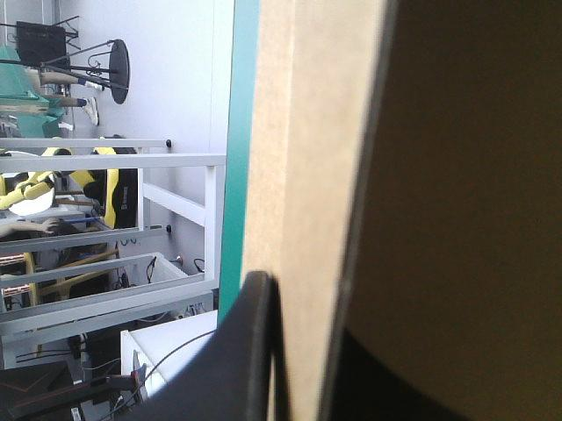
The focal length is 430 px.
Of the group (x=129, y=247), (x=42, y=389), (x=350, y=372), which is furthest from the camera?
(x=129, y=247)

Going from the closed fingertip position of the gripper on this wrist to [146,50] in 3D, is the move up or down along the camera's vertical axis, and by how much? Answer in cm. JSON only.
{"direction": "up", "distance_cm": 107.2}

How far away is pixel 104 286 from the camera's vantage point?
380.4 cm

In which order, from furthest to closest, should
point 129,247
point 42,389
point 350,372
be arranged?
point 129,247
point 42,389
point 350,372

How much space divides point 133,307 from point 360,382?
91.75 inches

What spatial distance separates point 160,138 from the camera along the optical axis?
323.9cm

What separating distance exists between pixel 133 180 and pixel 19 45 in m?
2.073

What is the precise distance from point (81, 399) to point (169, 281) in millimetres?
813

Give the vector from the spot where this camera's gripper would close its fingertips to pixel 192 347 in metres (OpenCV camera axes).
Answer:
(-0.342, 0.607, 1.627)

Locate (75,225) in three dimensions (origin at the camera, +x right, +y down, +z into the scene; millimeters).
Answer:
(-1977, 366, 4285)

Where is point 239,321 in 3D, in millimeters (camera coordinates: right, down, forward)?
(-8, 27, 89)

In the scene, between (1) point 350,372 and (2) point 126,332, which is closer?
(1) point 350,372

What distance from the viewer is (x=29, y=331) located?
6.455 feet

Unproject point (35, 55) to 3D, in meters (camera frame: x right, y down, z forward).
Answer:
(-2.523, -1.388, 4.572)

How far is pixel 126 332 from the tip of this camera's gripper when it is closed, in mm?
1944

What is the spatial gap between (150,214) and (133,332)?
1841 mm

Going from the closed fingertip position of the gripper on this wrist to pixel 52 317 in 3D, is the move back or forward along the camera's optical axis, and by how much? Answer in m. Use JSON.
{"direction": "forward", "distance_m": 1.810}

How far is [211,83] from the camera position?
2.592 meters

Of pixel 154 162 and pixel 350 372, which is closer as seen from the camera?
pixel 350 372

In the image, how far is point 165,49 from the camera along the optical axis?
302.4cm

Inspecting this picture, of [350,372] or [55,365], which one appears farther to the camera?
[55,365]

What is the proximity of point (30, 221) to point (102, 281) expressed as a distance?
3.229ft

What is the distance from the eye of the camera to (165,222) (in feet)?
10.983

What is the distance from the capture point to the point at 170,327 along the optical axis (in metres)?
1.915

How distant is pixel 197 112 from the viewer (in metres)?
2.764

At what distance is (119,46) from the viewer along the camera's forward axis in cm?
368.9

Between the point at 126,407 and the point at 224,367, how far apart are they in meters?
2.051
